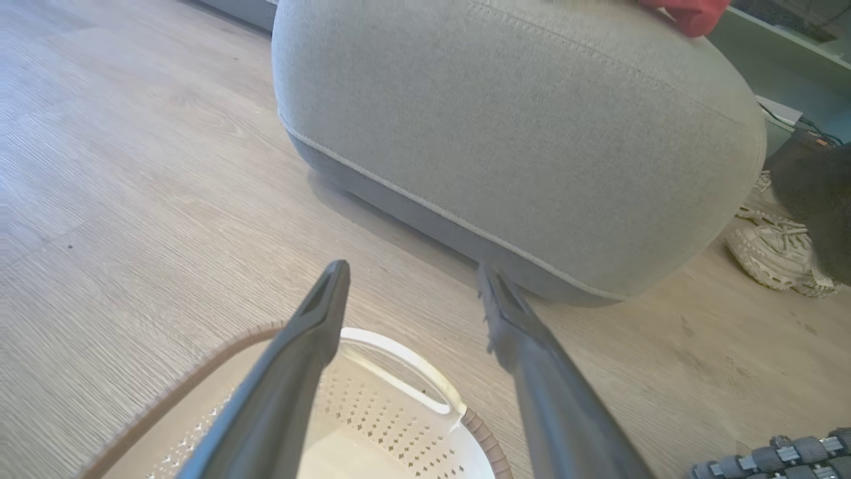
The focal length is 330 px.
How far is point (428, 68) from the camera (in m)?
0.34
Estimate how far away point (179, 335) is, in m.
0.37
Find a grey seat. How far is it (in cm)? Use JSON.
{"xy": [518, 133], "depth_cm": 33.8}
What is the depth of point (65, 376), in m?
0.31
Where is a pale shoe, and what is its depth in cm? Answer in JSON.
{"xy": [777, 253], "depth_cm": 71.0}
